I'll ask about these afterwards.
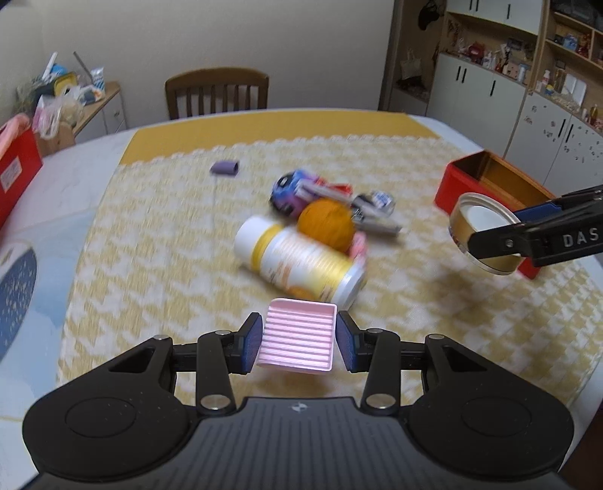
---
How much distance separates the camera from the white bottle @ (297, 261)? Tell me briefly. Close to 8.3 inches.
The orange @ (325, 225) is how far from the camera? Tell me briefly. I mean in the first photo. Maybe 9.4 inches.
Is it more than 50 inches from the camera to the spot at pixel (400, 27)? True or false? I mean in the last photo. True.
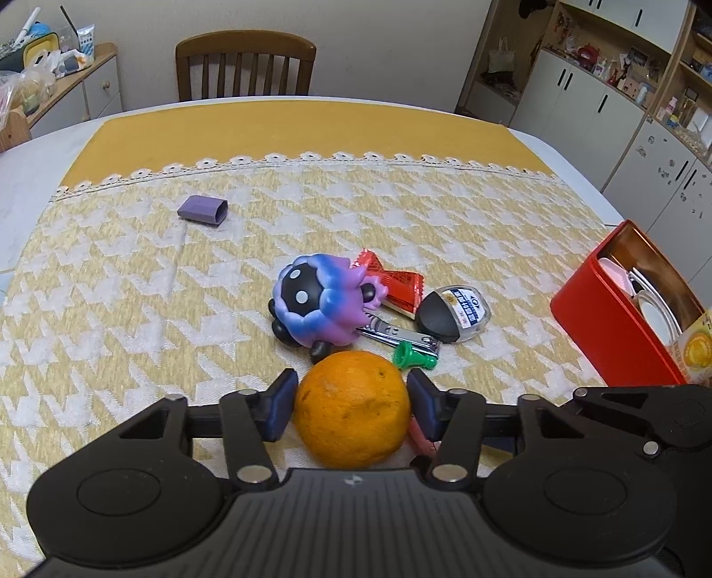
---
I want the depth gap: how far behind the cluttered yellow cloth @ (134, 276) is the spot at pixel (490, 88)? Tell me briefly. 83.0 inches more distance.
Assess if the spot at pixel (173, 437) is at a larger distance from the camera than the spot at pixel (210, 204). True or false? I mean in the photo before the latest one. False.
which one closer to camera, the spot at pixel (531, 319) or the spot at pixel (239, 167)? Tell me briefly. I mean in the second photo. The spot at pixel (531, 319), it seems.
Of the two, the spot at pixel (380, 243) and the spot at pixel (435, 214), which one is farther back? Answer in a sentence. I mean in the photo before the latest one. The spot at pixel (435, 214) is farther.
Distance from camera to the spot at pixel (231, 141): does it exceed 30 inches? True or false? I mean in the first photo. False.
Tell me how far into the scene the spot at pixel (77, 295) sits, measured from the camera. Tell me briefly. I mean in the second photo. Looks like 6.9 inches.
